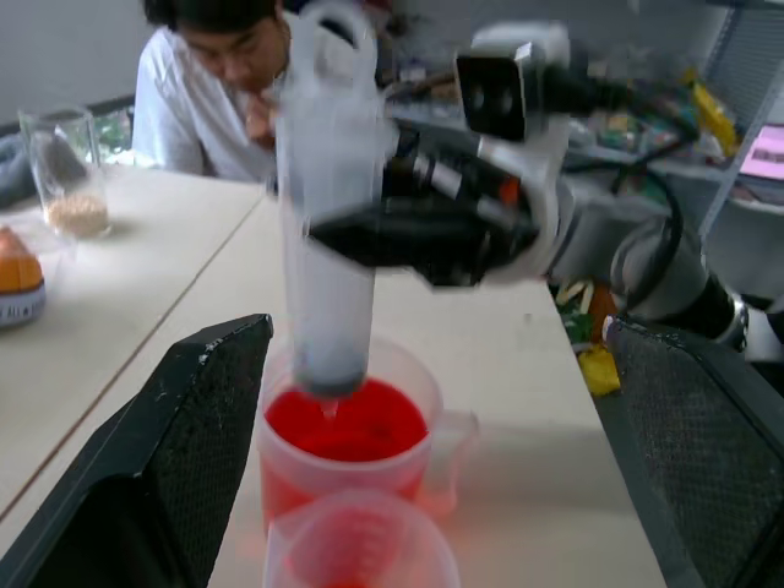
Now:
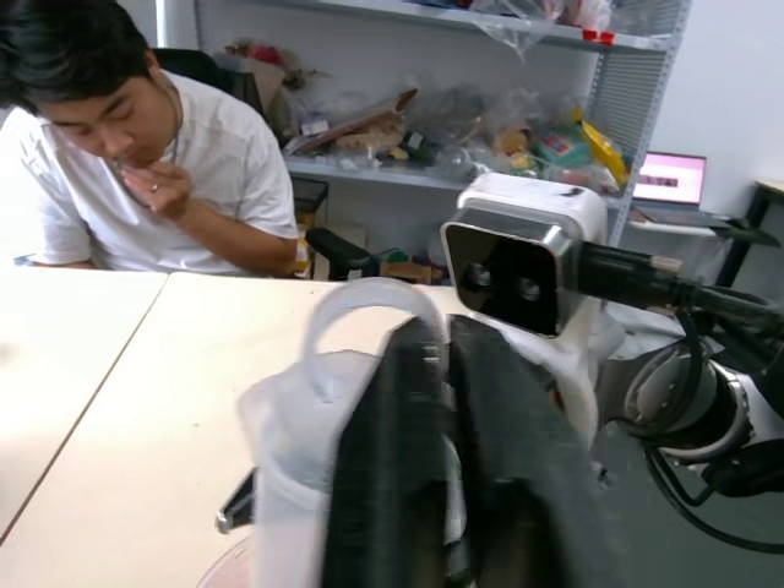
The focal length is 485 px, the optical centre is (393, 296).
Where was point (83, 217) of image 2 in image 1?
[200, 137]
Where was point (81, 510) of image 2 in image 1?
hidden
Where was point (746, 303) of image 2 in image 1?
moved
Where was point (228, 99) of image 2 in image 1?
[333, 37]
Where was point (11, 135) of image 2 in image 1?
[149, 56]
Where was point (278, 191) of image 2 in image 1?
hidden
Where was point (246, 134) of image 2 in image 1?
[347, 70]
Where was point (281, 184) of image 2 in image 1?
hidden
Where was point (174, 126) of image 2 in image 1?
[284, 63]
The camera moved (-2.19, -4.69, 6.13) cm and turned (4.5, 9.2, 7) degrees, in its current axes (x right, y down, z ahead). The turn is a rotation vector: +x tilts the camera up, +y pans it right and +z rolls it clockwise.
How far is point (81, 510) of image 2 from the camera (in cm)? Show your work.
Same point in image 1: hidden, so can't triangulate
Estimated depth ≈ 30.9 cm
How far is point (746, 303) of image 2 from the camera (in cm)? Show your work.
Same point in image 1: it moved, so can't triangulate
Estimated depth ≈ 13.1 cm
